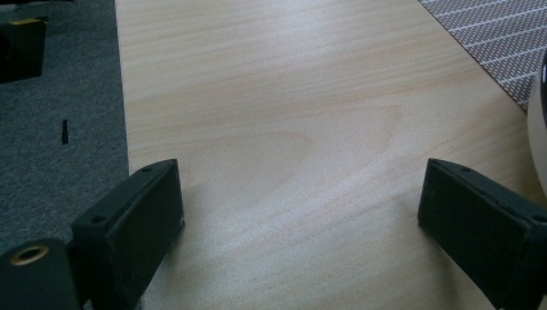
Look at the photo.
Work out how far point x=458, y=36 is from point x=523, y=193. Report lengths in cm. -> ~8.7cm
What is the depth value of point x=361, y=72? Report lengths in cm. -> ~13.4cm
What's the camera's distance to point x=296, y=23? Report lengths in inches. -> ~5.9in
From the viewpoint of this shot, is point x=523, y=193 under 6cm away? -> No
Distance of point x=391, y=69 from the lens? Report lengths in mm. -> ~136mm
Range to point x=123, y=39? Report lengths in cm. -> ~14.5cm
